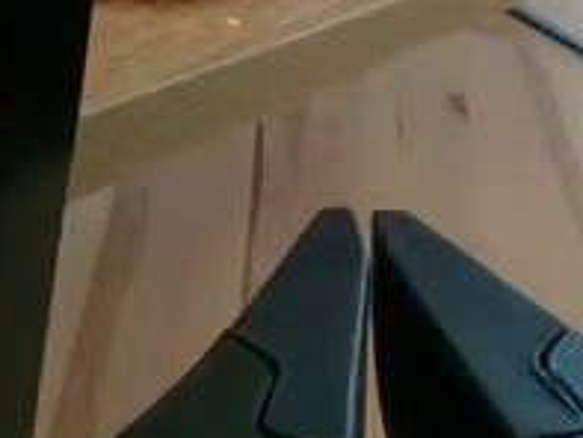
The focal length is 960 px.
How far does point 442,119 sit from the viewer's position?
1.275ft

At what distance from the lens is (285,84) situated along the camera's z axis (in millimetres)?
121

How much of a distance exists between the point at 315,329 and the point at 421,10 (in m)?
0.076

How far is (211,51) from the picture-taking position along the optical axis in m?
0.111

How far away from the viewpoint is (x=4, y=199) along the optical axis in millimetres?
90

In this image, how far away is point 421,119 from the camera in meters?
0.385

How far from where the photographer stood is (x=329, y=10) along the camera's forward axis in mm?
126

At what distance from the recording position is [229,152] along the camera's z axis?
340 millimetres

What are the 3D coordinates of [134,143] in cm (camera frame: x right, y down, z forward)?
(-1.7, -0.8, 10.4)

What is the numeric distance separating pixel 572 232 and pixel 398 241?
0.271m

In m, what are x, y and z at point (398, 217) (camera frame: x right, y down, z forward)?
(0.011, 0.000, 0.105)

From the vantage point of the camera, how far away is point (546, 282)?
32.5 cm

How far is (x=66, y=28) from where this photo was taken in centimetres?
8.2

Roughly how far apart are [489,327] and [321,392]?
0.017 metres

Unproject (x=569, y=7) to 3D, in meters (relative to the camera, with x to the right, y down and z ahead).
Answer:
(0.147, -0.112, 0.501)
